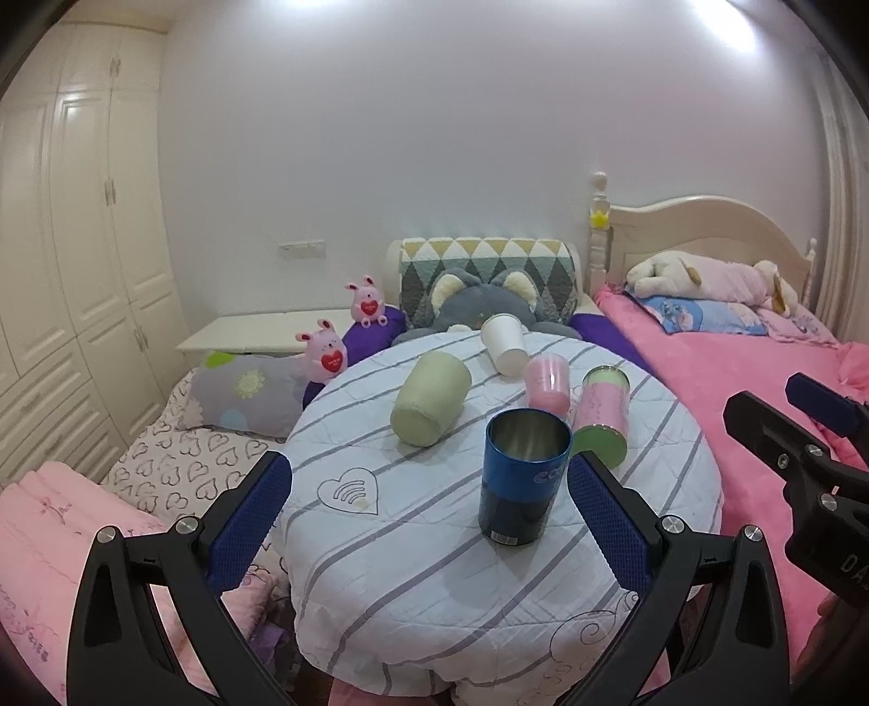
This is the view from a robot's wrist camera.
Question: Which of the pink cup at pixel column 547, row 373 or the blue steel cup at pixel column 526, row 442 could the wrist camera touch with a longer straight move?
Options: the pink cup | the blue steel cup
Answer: the pink cup

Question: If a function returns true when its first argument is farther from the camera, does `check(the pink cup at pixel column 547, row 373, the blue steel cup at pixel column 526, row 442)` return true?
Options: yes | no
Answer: yes

